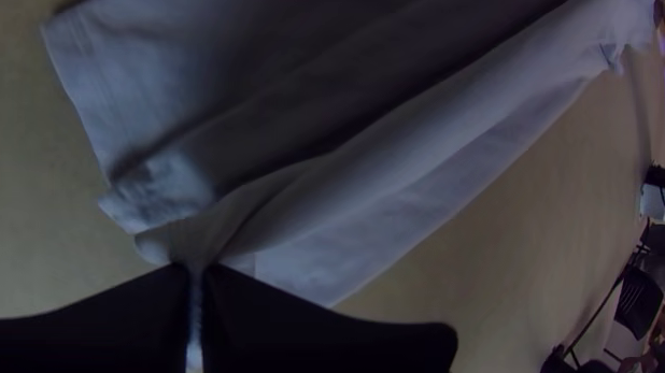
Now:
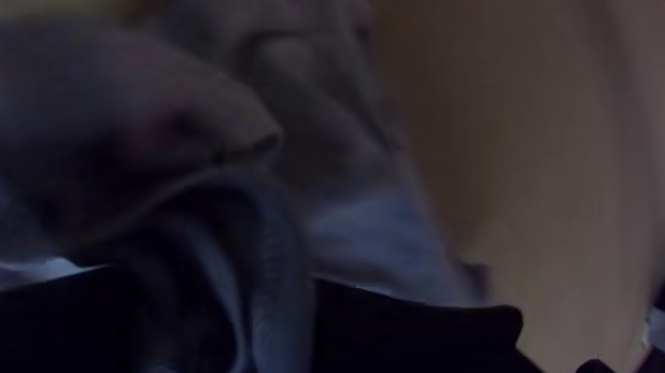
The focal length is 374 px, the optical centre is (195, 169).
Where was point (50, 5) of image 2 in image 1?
out of view
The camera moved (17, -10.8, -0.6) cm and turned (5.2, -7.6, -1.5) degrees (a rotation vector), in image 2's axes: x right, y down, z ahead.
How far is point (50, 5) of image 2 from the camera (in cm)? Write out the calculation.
Same point in image 1: out of view, so can't triangulate
Depth by eye ≈ 17.5 cm
